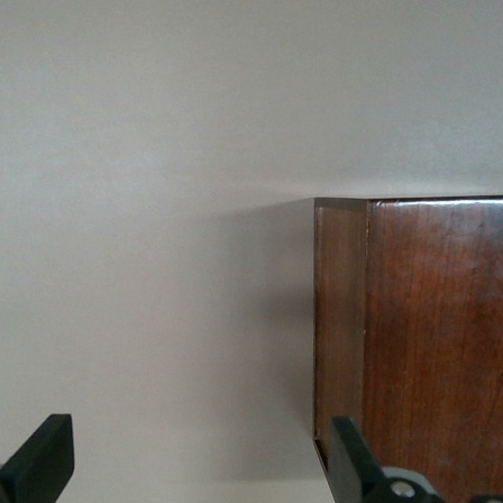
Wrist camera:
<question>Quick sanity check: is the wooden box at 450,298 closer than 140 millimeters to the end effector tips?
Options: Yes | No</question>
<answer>No</answer>
